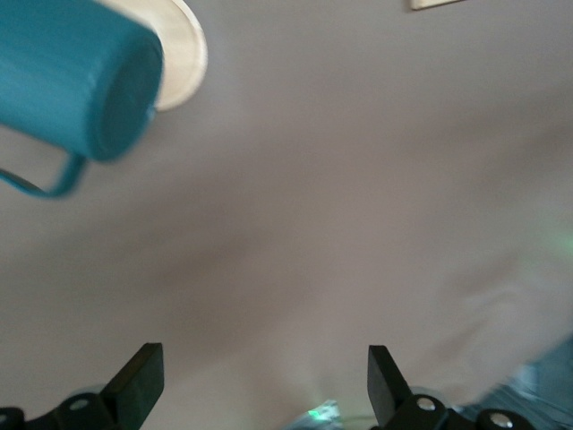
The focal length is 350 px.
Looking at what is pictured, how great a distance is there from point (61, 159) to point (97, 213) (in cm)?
7.2

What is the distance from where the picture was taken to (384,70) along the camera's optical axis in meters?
0.515

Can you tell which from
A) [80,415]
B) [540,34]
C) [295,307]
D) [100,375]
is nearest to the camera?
[80,415]

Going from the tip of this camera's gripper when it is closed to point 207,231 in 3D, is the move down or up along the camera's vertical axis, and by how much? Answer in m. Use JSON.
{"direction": "up", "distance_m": 0.045}

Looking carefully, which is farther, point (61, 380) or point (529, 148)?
point (529, 148)

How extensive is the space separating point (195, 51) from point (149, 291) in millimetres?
312

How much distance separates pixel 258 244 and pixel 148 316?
7.17 inches

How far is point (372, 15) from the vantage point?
0.485 meters

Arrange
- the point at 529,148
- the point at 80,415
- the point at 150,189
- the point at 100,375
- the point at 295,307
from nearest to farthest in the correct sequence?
1. the point at 80,415
2. the point at 150,189
3. the point at 100,375
4. the point at 295,307
5. the point at 529,148

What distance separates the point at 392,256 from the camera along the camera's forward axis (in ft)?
2.037

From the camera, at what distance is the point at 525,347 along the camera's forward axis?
0.879 m

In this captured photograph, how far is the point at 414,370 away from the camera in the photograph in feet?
2.399

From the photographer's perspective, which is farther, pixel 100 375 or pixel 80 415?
pixel 100 375

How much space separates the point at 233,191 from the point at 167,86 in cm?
15.2

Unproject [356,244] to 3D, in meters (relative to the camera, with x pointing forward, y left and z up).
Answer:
(0.582, -0.113, -0.042)

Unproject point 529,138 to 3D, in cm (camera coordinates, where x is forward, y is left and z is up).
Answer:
(67.7, -47.3, 15.8)

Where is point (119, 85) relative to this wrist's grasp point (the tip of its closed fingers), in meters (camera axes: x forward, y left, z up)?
(0.003, 0.072, 0.127)

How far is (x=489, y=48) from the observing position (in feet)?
1.901

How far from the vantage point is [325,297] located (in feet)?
1.924

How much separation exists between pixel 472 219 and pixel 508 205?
0.099 metres

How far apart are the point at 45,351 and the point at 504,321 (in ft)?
2.961

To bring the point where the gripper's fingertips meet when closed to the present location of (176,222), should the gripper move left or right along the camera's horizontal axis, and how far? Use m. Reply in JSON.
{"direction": "left", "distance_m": 0.138}

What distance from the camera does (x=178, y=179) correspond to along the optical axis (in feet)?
1.458

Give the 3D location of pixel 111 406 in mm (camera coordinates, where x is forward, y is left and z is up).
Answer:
(111, 58, -61)

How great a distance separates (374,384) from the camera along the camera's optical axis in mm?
138

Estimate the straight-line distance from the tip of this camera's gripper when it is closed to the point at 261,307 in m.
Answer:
0.389

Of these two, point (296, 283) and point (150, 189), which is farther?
point (296, 283)
